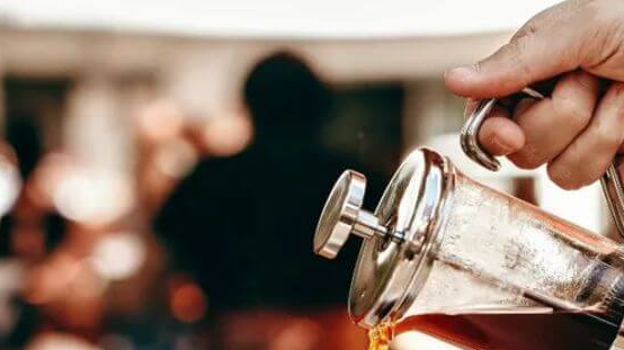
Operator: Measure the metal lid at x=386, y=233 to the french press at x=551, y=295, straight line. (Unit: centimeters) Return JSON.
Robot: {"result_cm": 7}
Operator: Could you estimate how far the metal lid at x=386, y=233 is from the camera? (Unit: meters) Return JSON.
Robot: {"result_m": 0.72}
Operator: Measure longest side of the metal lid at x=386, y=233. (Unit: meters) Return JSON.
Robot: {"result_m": 0.07}
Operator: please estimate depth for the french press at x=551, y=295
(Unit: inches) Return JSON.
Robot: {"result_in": 29}
